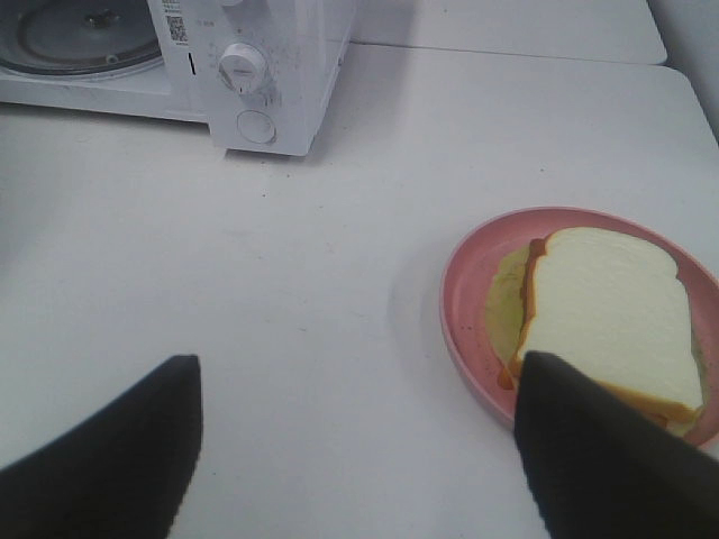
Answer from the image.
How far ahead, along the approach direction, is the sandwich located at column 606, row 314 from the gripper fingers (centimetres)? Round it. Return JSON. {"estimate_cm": 22}
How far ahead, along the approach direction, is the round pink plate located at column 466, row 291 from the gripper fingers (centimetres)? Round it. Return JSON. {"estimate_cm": 28}
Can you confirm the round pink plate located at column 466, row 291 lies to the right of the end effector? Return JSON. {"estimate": true}
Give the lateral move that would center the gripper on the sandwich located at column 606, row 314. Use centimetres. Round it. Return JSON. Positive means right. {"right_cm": 16}
